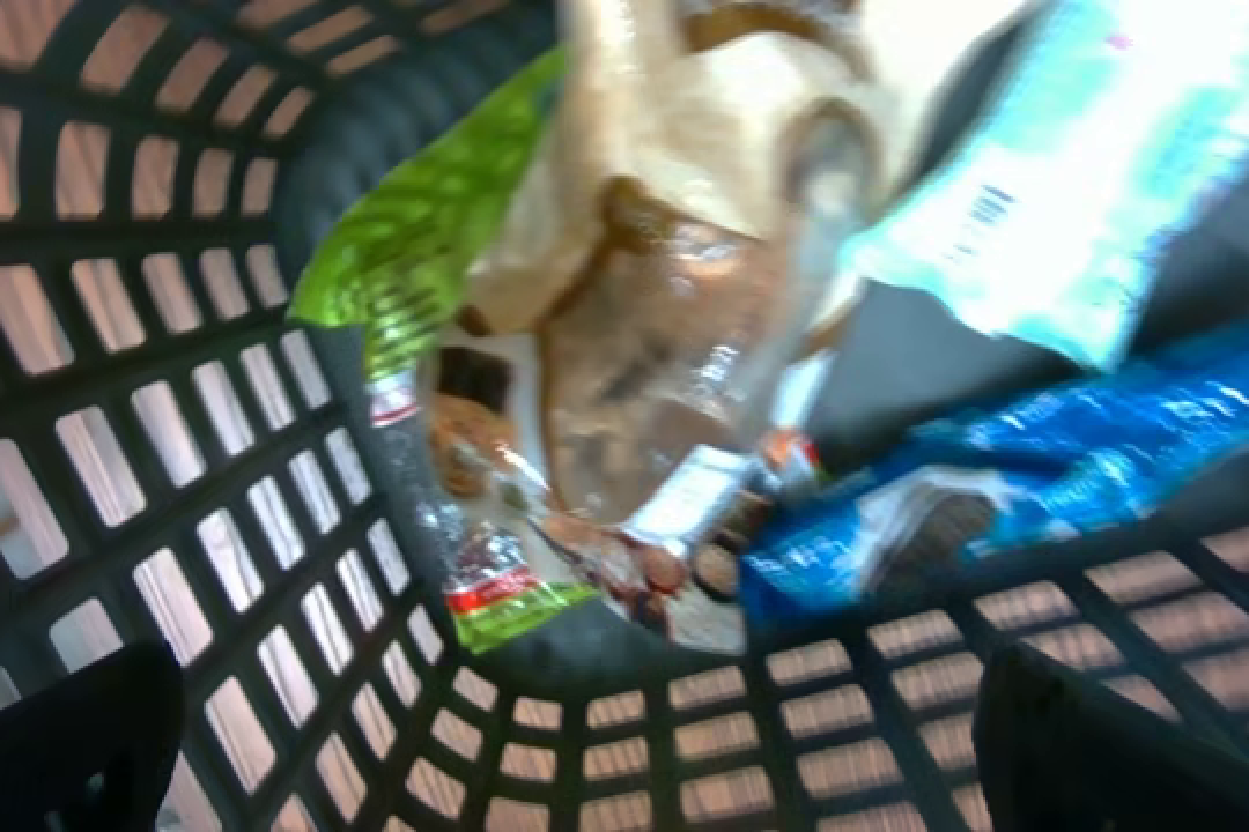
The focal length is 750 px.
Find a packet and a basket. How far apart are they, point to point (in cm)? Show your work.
Packet: pixel (1153, 84), depth ≈ 19.7 cm
Basket: pixel (109, 477), depth ≈ 16.2 cm
Difference in the image plane ≈ 27.4 cm
Depth difference = 19.7 - 16.2 = 3.5 cm
Distance = sqrt(difference in the image plane^2 + depth difference^2) = sqrt(27.4^2 + 3.5^2) = 27.6 cm
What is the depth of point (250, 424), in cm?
21.2
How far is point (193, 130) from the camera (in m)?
0.195
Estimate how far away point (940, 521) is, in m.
0.230
